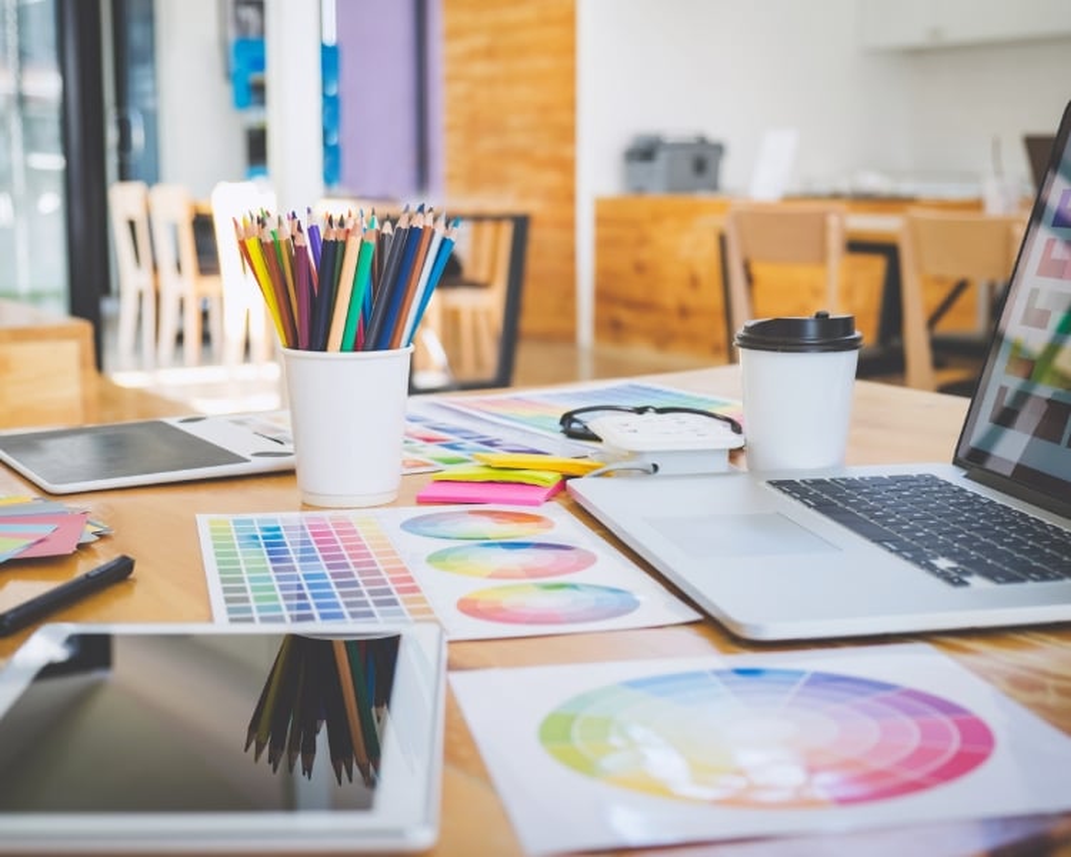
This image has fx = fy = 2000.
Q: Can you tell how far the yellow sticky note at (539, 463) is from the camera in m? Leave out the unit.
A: 1.29
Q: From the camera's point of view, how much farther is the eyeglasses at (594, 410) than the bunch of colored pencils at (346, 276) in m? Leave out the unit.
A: 0.30
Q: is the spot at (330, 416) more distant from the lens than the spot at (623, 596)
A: Yes
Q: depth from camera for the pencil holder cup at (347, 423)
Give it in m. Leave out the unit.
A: 1.22
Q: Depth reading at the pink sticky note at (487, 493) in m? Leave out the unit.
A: 1.24
